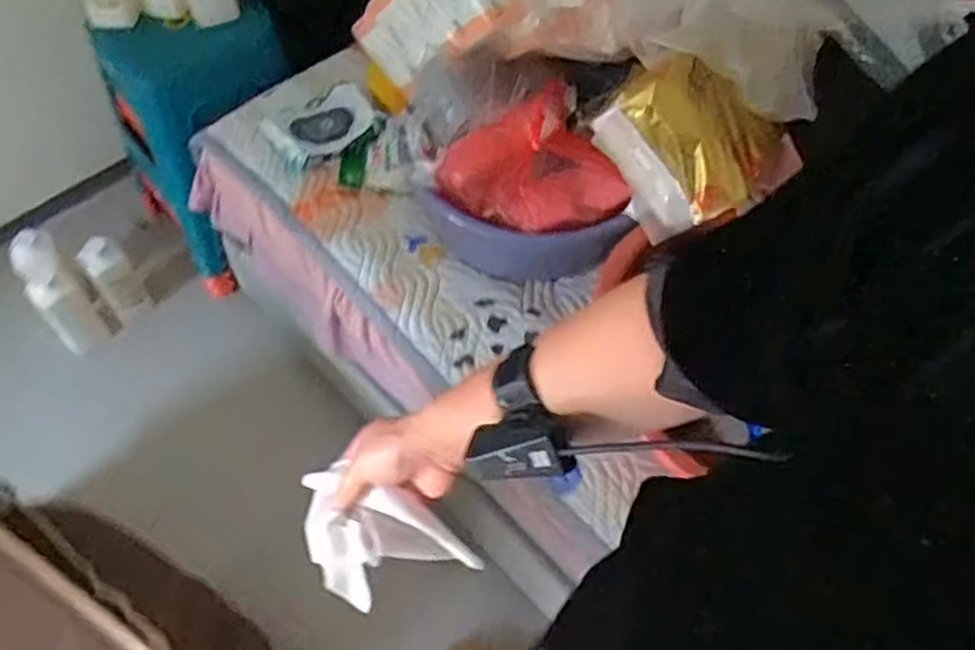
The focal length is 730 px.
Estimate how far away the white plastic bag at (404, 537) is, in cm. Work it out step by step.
Endpoints: (323, 585), (456, 534)
Real span ≈ 11.4 cm
Apparent span = √((456 - 323)² + (585 - 534)²) = 142 px
Depth = focal length · real span / apparent span = 730 · 11.4 / 142 = 58.6 cm
